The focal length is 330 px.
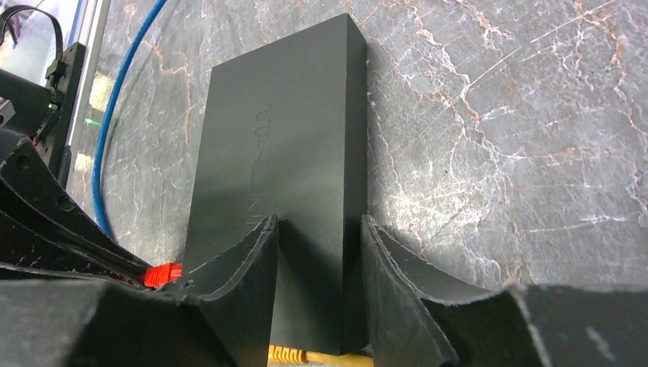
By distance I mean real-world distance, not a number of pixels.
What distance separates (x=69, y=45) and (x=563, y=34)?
1.855 feet

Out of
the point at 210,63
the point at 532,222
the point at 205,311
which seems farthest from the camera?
the point at 210,63

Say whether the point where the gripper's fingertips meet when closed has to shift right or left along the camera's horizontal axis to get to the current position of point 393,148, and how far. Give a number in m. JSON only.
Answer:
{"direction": "right", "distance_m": 0.036}

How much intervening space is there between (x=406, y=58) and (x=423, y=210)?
0.08m

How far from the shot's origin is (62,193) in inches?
6.60

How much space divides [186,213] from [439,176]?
0.17 meters

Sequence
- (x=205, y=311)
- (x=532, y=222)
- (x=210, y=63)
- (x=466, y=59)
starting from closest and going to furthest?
1. (x=205, y=311)
2. (x=532, y=222)
3. (x=466, y=59)
4. (x=210, y=63)

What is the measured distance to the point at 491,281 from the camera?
0.412ft

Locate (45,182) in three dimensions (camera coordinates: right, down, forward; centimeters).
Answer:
(-13.4, -0.1, 15.8)

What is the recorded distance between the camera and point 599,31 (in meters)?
0.13

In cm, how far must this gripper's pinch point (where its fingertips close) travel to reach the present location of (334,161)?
2.8

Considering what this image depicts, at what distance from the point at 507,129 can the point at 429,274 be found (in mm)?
87

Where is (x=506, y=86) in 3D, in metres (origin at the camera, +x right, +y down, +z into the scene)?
(0.079, -0.042, 0.141)

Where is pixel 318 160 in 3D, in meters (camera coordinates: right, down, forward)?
(-0.002, -0.011, 0.149)

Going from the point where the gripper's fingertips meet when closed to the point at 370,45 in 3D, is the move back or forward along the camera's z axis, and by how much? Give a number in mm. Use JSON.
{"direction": "forward", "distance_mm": 36}

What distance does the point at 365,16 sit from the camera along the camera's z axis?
193mm

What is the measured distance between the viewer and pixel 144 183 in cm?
26.7

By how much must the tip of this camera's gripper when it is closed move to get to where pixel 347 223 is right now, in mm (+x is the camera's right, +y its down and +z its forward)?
(11, -1, -13)

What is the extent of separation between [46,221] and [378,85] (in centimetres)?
18.1

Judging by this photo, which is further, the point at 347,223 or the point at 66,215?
the point at 66,215

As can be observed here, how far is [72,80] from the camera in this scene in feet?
1.29

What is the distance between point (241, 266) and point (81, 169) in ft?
1.10

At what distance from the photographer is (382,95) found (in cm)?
17.2

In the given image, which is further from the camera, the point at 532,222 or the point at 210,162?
the point at 210,162

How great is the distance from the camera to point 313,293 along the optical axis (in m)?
0.13

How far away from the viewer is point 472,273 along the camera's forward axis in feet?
0.43
